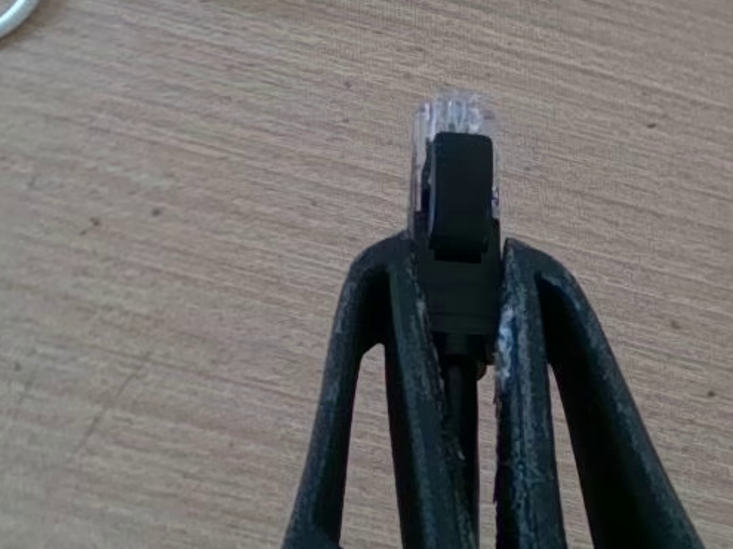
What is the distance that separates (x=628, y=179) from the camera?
0.197 m

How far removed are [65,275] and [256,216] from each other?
3.7 centimetres

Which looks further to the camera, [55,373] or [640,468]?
[55,373]

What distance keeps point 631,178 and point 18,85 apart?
0.407 ft

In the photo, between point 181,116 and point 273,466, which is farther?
point 181,116

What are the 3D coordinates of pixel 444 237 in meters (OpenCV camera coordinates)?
(0.009, -0.004, 0.116)

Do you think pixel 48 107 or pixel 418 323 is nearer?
pixel 418 323

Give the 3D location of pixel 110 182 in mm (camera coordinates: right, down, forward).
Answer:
(-49, -18, 187)

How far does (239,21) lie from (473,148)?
9.8 cm

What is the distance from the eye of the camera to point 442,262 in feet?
0.384

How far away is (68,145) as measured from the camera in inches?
7.43

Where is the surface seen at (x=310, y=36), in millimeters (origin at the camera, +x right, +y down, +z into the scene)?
(-12, -49, 202)

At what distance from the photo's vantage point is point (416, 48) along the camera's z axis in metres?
0.203

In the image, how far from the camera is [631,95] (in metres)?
0.204

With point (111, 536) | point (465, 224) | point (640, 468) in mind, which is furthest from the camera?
point (111, 536)

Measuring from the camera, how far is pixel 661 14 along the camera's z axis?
0.694ft

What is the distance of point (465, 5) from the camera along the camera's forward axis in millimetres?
207

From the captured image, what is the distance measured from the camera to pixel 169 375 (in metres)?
0.174

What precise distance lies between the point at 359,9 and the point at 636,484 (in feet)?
0.460

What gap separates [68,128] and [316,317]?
0.062 meters

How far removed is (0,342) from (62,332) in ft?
0.036

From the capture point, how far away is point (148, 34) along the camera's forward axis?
0.199 m

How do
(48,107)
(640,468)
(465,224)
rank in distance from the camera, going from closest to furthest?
(640,468) → (465,224) → (48,107)
